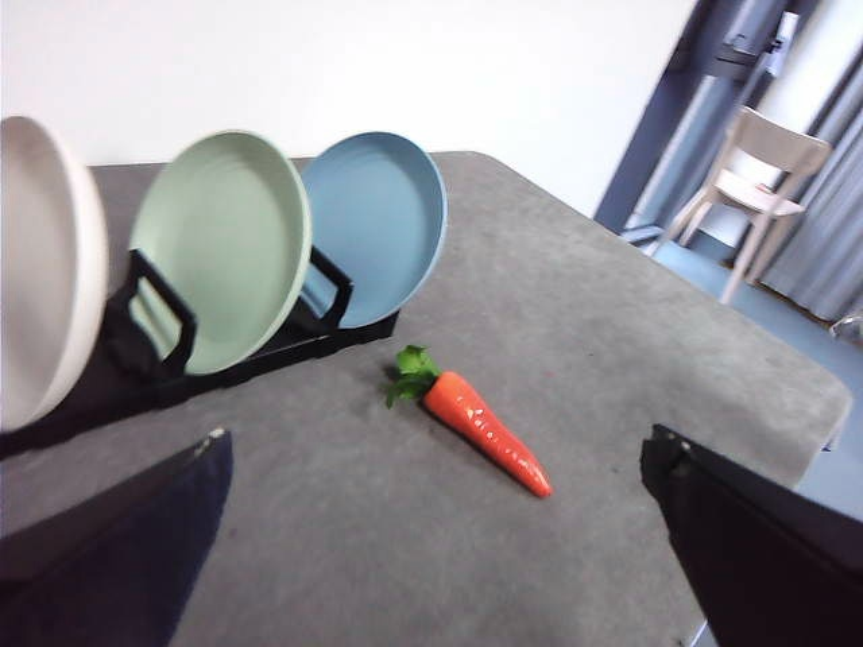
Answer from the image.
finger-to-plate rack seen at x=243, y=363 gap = 425 millimeters
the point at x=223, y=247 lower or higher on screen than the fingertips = higher
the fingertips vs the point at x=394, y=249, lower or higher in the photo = lower
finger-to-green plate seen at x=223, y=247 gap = 445 millimeters
